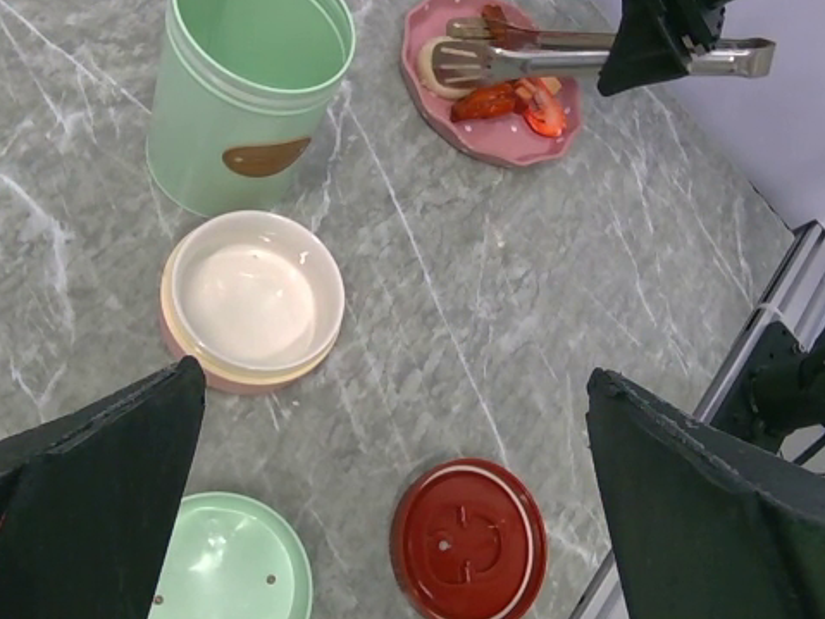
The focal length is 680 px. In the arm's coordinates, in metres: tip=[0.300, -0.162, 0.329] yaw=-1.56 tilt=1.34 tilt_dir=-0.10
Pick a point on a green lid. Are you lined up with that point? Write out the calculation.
Green lid: at (233, 604)
Where the gripper would land, going straight down: (206, 523)
Offset right in the image: about 0.024 m
Offset up in the image: about -0.042 m
Image right, in the arm's axes = (cos(yaw), sin(yaw)) = (cos(-1.56), sin(-1.56)) = (0.011, -1.000)
Image up, in the arm's axes = (-sin(yaw), cos(yaw)) = (1.000, 0.011)
Move = offset right * image right + offset up * image up = 0.024 * (0.011, -1.000) + (-0.042) * (1.000, 0.011) = (-0.042, -0.024) m
Target = tip + move = (0.300, -0.162) + (-0.042, -0.024) = (0.258, -0.186) m
Length of the move = sqrt((-0.042)^2 + (-0.024)^2) = 0.048 m
Lined up (within 0.02 m)? 0.048 >= 0.02, so no
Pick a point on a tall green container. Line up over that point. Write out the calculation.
Tall green container: at (259, 40)
Where the gripper would land, going straight down: (206, 523)
Offset right in the image: about -0.019 m (measured parallel to the ground, though from here the point appears right of the landing spot)
Offset up in the image: about 0.300 m
Image right, in the arm's axes = (cos(yaw), sin(yaw)) = (cos(-1.56), sin(-1.56)) = (0.011, -1.000)
Image up, in the arm's axes = (-sin(yaw), cos(yaw)) = (1.000, 0.011)
Move = offset right * image right + offset up * image up = -0.019 * (0.011, -1.000) + 0.300 * (1.000, 0.011) = (0.300, 0.022) m
Target = tip + move = (0.300, -0.162) + (0.300, 0.022) = (0.600, -0.140) m
Length of the move = sqrt(0.300^2 + 0.022^2) = 0.301 m
Already lined up (within 0.02 m)? 0.301 >= 0.02, so no
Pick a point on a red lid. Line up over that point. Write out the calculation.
Red lid: at (469, 549)
Where the gripper would land, going straight down: (206, 523)
Offset right in the image: about 0.185 m
Offset up in the image: about -0.003 m
Image right, in the arm's axes = (cos(yaw), sin(yaw)) = (cos(-1.56), sin(-1.56)) = (0.011, -1.000)
Image up, in the arm's axes = (-sin(yaw), cos(yaw)) = (1.000, 0.011)
Move = offset right * image right + offset up * image up = 0.185 * (0.011, -1.000) + (-0.003) * (1.000, 0.011) = (-0.001, -0.185) m
Target = tip + move = (0.300, -0.162) + (-0.001, -0.185) = (0.299, -0.347) m
Length of the move = sqrt((-0.001)^2 + (-0.185)^2) = 0.185 m
Already lined up (within 0.02 m)? 0.185 >= 0.02, so no
